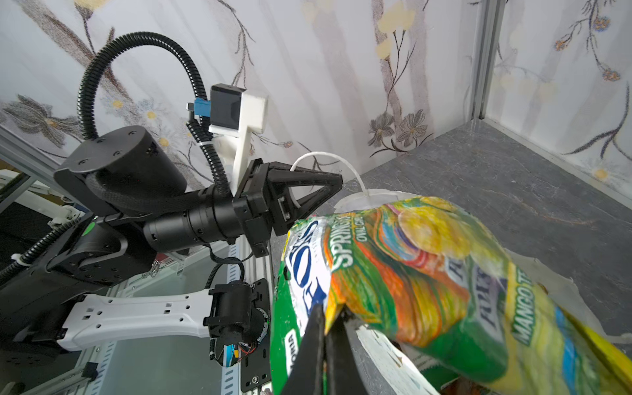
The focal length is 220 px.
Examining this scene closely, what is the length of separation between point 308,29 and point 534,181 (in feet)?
1.890

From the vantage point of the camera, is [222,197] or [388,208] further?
[222,197]

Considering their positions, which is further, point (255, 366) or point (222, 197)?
point (255, 366)

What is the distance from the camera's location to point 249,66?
0.474 meters

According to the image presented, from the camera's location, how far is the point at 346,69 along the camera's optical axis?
53.1 cm

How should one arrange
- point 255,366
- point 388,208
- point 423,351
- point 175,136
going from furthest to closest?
point 175,136 > point 255,366 > point 388,208 > point 423,351

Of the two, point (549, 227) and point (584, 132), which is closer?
point (549, 227)

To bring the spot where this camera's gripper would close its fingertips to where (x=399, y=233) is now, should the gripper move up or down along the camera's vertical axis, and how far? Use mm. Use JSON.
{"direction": "up", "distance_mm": 32}

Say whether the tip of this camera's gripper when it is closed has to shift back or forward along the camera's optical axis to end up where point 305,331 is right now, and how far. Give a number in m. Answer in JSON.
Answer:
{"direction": "back", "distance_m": 0.020}

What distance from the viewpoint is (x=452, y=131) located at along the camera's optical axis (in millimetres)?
670

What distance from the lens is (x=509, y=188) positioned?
0.503 metres

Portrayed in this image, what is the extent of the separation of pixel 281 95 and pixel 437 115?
46.9 centimetres

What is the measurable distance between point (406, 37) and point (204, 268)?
0.793m

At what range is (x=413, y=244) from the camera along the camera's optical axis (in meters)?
0.099

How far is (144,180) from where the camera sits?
191 millimetres

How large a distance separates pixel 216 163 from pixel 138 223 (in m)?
0.101

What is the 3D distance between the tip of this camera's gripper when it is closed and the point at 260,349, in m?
0.468

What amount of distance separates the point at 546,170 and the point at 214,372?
833mm

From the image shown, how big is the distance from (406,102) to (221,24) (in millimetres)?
475

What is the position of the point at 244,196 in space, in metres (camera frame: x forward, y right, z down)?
(0.200, -0.071, 0.006)

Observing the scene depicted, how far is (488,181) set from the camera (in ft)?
1.744

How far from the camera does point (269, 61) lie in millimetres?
478

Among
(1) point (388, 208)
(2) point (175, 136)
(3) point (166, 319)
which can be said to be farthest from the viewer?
(2) point (175, 136)

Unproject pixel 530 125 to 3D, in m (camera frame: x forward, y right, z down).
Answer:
(0.564, 0.518, -0.152)

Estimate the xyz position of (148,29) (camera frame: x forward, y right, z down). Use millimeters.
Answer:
(397, -314, -267)

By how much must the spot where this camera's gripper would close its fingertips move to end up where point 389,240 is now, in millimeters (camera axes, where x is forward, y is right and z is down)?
(6, 30, -29)

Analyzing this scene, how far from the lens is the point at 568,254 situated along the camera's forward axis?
1.289 ft
